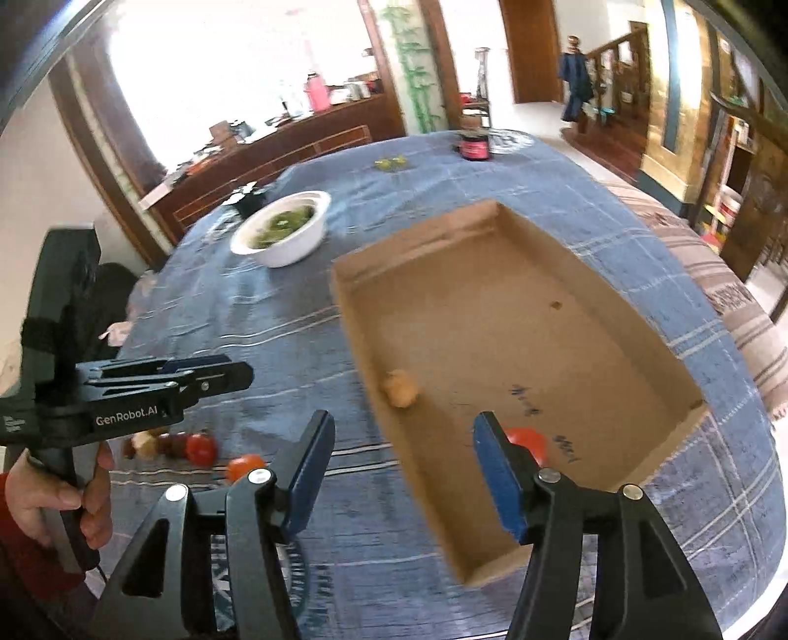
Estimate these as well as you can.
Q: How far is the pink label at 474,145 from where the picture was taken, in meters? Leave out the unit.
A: 0.461
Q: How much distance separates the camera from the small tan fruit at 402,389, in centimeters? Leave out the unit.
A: 21.6
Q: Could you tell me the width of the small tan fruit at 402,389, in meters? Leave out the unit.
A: 0.025
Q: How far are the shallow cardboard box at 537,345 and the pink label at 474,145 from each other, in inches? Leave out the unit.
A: 16.7
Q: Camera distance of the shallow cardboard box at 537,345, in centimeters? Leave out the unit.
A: 23.3
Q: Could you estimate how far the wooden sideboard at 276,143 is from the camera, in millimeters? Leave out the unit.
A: 930
